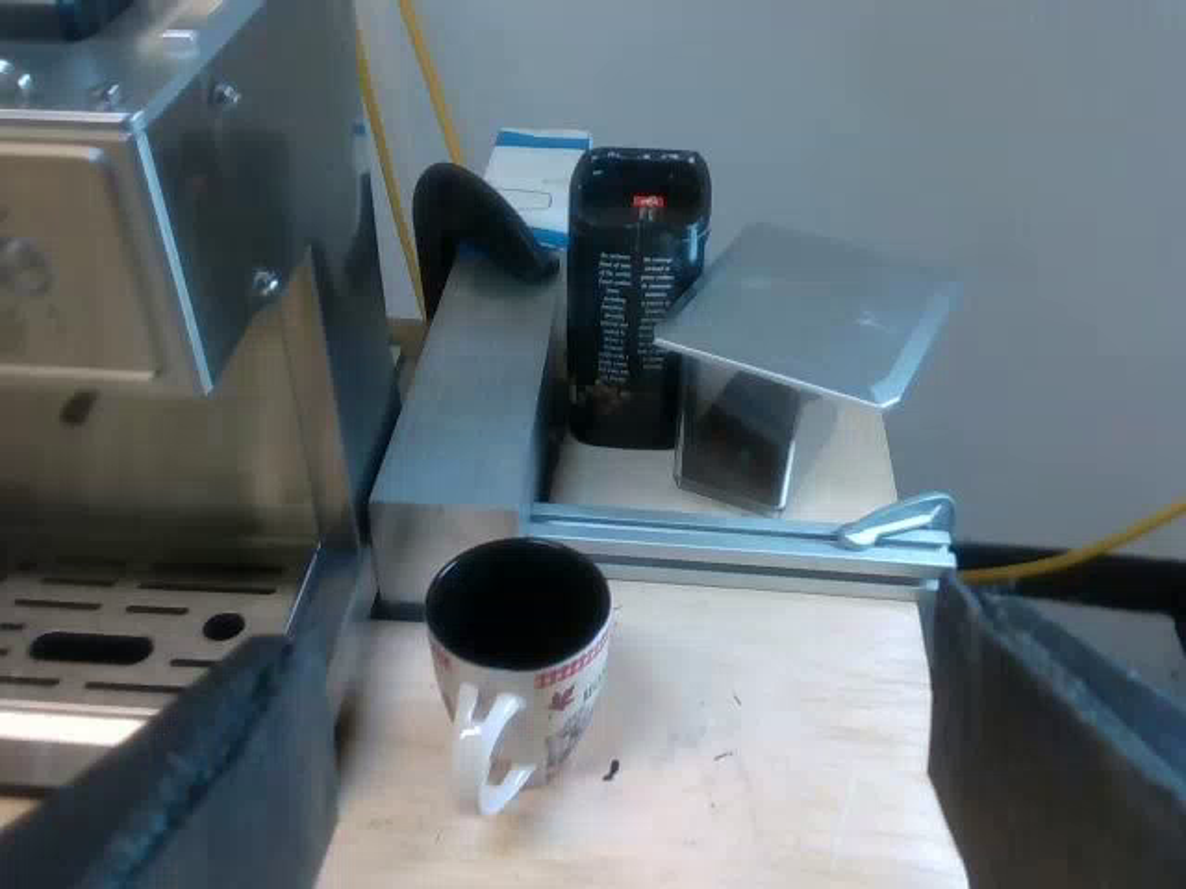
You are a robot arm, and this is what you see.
Prompt: If the espresso machine at column 151, row 156 stays put, which way does the white mug go to reach it, right or left?
Response: Left.

Prompt: Is the white mug narrow enough to fit between the fingers when they open to 4.1 in? Reply YES or NO.
Response: YES.

Prompt: When the white mug is the comparison point, does the espresso machine at column 151, row 156 sit closer to the camera or farther from it?
Response: Closer.

